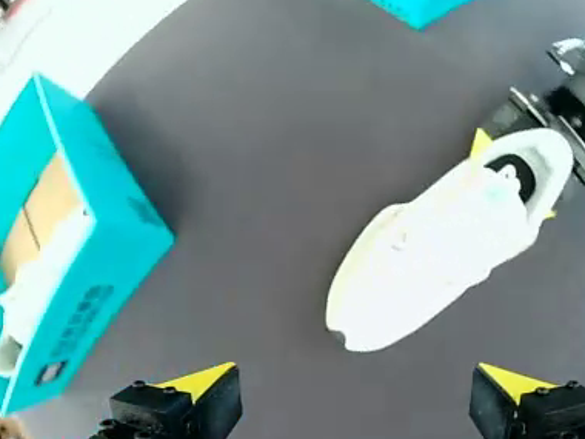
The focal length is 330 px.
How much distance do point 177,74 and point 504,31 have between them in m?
0.475

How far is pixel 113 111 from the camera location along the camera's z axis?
1.401 feet

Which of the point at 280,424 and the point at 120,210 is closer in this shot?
the point at 120,210

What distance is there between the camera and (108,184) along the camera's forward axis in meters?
0.308

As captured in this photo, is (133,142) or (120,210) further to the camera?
(133,142)

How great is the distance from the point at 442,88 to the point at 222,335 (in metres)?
0.392

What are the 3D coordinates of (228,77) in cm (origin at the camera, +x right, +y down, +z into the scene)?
(-9.0, -18.5, 39.7)

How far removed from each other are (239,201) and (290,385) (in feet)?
0.697

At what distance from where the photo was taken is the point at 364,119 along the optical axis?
14.07 inches

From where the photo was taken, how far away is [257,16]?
16.18 inches

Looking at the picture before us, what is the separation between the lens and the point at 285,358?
13.04 inches

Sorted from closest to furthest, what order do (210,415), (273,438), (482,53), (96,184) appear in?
1. (210,415)
2. (96,184)
3. (273,438)
4. (482,53)

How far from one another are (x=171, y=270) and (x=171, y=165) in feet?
0.419

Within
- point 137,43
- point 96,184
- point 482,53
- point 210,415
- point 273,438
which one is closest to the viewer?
point 210,415

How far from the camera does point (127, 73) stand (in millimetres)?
436

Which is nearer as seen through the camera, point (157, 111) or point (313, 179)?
point (313, 179)

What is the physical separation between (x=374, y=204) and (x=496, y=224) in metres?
0.140

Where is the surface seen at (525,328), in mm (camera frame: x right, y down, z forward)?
(263, 124, 287)

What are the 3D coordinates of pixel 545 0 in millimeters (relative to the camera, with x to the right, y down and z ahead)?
(412, -412, 346)

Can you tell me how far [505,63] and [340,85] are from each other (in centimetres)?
23.5

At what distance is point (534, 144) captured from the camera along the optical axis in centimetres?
24.0

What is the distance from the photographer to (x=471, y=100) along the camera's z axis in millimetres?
340

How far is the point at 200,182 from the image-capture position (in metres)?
0.379
